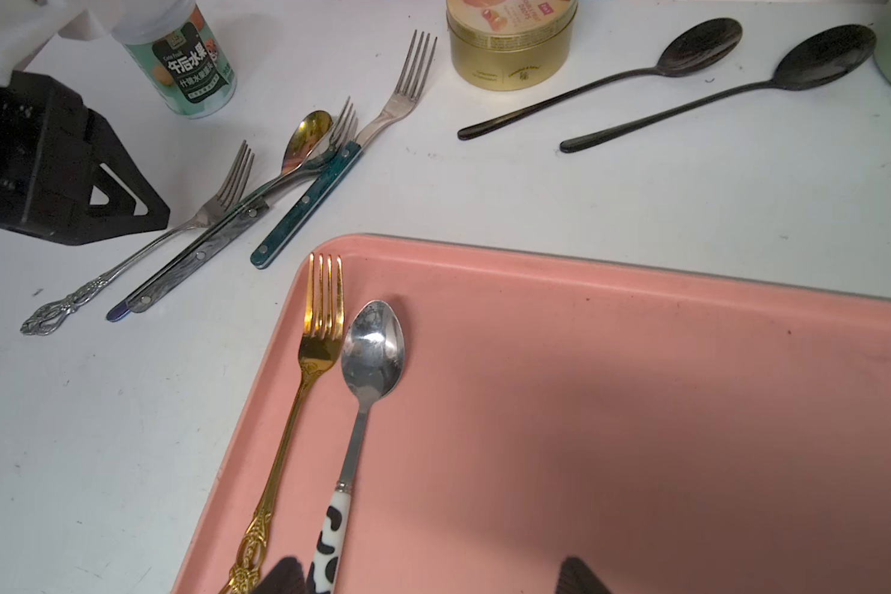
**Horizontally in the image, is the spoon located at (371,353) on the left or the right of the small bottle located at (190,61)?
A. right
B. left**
A

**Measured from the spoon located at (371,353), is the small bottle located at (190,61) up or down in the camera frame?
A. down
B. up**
B

